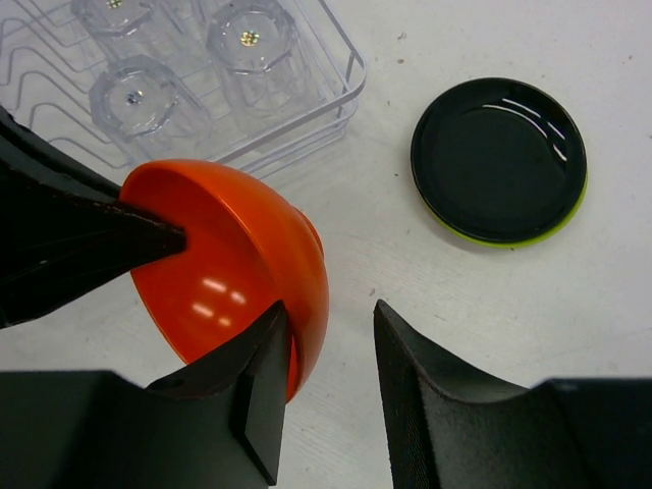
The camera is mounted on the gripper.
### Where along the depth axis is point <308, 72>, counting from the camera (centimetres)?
I'd say 39.9 cm.

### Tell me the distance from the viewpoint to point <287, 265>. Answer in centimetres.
That's 13.3 cm.

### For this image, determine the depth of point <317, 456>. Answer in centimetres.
Its depth is about 34.0 cm.

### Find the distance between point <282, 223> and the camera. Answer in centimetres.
Close to 13.8 cm.

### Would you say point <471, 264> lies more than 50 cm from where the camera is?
no

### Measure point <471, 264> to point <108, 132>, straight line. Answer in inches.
Looks like 12.2 in.

